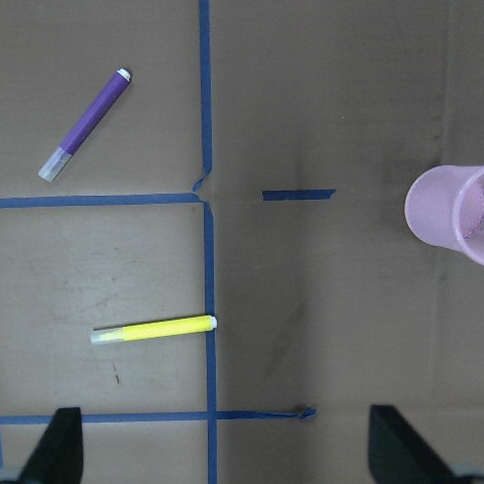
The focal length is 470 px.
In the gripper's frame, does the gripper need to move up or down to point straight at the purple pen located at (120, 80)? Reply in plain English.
For pointing at the purple pen located at (120, 80), the required vertical shift in the gripper frame is up.
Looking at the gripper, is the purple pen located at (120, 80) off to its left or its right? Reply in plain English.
Measured against the claw, the purple pen located at (120, 80) lies left.
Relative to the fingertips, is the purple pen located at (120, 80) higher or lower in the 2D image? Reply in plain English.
In the 2D image, the purple pen located at (120, 80) appears higher than the fingertips.
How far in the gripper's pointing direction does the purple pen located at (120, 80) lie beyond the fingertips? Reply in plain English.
For the fingertips to be even with the purple pen located at (120, 80), the arm must advance 311 millimeters.
